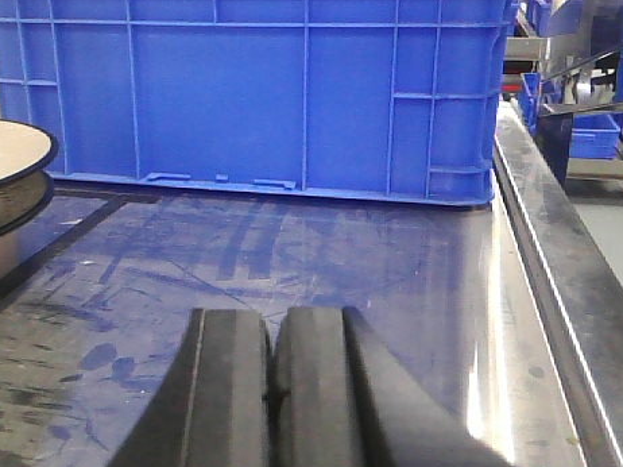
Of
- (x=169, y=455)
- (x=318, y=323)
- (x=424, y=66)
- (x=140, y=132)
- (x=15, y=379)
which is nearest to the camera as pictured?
(x=169, y=455)

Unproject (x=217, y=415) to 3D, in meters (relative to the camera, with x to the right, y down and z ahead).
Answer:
(-0.012, 0.023, 0.088)

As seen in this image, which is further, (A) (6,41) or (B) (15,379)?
(A) (6,41)

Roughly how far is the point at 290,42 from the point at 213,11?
0.203 feet

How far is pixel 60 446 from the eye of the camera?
25.3 centimetres

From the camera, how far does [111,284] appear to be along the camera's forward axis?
0.379 m

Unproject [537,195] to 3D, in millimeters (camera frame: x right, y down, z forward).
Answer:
(157, -27, 476)

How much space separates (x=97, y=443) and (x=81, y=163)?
340 mm

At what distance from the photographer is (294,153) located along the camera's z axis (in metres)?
0.513

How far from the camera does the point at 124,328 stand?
1.095 feet

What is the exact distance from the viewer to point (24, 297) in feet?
1.183

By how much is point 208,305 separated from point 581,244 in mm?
216

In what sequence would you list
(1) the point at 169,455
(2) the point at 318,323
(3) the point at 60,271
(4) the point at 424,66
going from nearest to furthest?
(1) the point at 169,455
(2) the point at 318,323
(3) the point at 60,271
(4) the point at 424,66

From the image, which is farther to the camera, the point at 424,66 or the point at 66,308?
the point at 424,66

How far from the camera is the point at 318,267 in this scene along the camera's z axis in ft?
1.318

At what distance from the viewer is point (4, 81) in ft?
1.756

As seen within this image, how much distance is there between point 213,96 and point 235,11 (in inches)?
2.64

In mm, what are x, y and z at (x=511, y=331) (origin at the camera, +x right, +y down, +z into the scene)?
(96, 47, 335)

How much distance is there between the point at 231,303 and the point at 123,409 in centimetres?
9.7

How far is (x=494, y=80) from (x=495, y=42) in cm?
2.7

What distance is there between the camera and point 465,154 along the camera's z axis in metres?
0.490

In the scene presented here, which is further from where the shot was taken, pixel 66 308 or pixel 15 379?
pixel 66 308

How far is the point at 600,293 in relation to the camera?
340 millimetres
